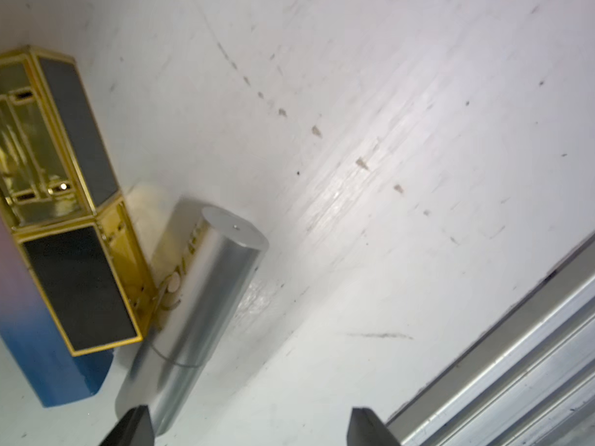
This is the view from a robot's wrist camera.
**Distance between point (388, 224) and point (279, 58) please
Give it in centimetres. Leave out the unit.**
6.3

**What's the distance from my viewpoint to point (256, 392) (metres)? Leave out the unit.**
0.133

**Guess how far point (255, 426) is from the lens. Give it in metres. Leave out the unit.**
0.139

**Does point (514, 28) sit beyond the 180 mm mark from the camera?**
no

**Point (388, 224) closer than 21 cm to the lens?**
yes

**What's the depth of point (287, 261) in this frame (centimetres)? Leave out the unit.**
11.7

